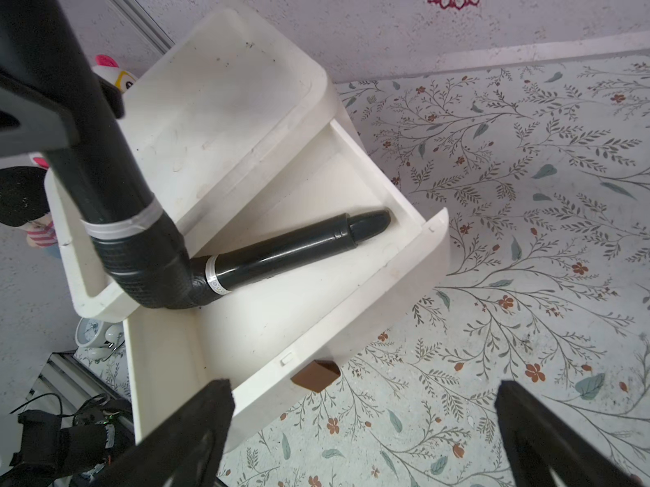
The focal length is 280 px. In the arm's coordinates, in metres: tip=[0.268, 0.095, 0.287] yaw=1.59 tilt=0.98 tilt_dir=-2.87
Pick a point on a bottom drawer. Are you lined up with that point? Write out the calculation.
Bottom drawer: at (308, 315)
Spot straight below the gripper: (447, 394)
Gap right in the image ≈ -0.098 m
Gap up in the image ≈ 0.059 m
Image right, in the arm's axes = (cos(yaw), sin(yaw)) = (cos(1.59), sin(1.59)) = (-0.019, 1.000)
Image up, in the arm's axes = (-sin(yaw), cos(yaw)) = (-1.000, -0.019)
Move = gap right × image right + gap up × image up = -0.098 × (-0.019, 1.000) + 0.059 × (-1.000, -0.019) = (-0.057, -0.099) m
Target = tip + move = (0.268, 0.095) + (-0.057, -0.099) = (0.211, -0.004) m
Distance to move = √((-0.057)² + (-0.099)²) = 0.114 m
Lined up (within 0.02 m)? 0.114 ≥ 0.02, so no
